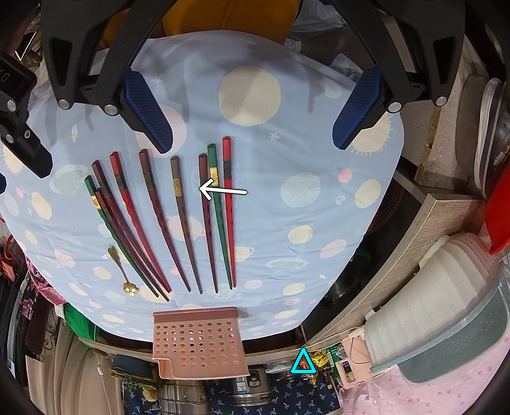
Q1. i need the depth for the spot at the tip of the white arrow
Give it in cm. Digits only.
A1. 18.6

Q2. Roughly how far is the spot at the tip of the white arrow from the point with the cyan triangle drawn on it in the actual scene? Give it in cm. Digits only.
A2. 107.6

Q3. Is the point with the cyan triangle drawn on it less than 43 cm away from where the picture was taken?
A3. No

